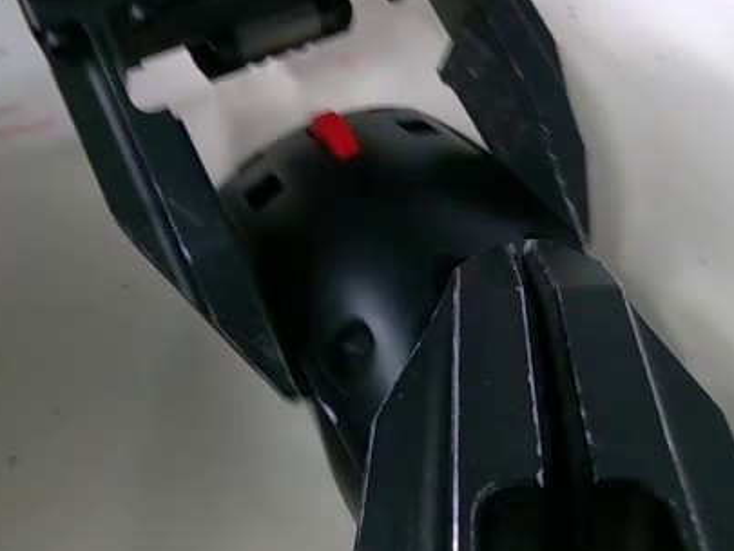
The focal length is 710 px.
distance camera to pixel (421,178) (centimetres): 12.9
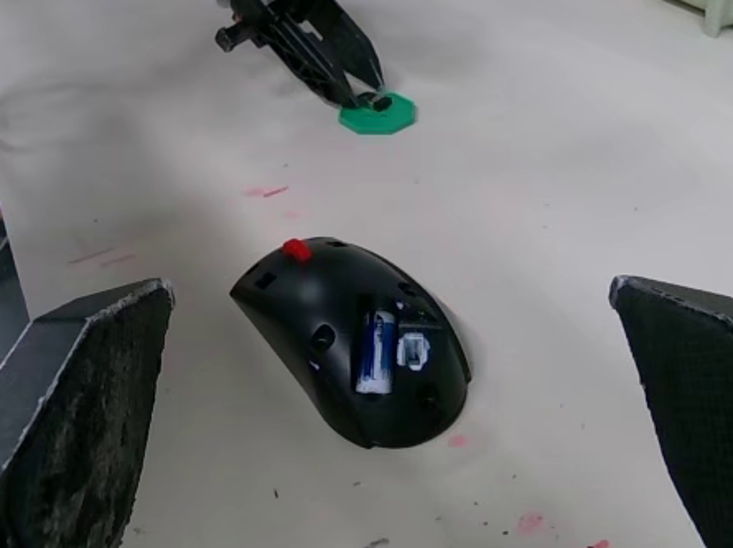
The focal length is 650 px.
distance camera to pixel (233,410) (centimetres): 24.1
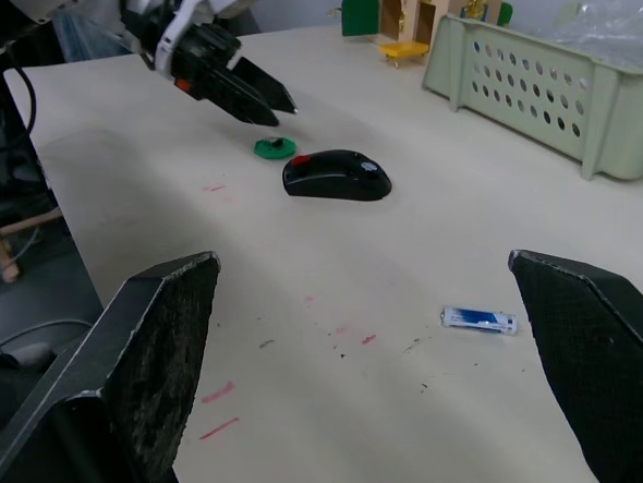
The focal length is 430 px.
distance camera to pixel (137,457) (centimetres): 6.2
